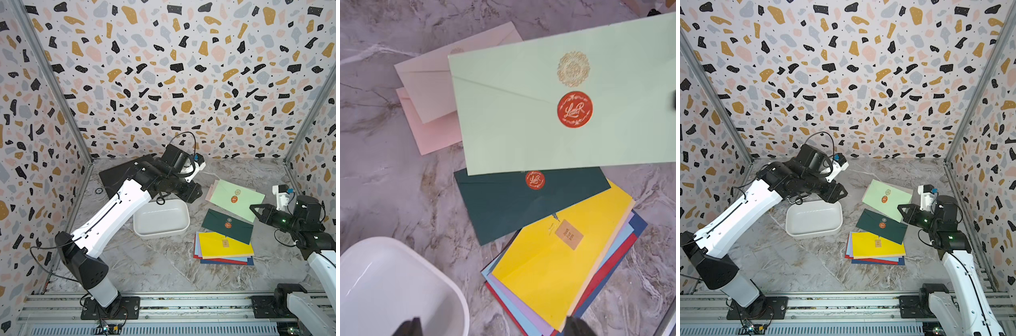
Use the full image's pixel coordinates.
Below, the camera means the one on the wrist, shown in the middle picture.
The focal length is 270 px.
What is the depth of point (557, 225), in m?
0.40
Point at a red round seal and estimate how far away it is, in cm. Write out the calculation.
Position in the image: (574, 109)
Edge pixels: (557, 109), (593, 109)
Span in the image = 593 - 557 = 36 px
Real span ≈ 3.0 cm
Distance from the camera = focal length × real span / span in the image = 270 × 3.0 / 36 = 22.5 cm
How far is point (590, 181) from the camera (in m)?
0.43
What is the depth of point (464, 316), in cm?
29.9
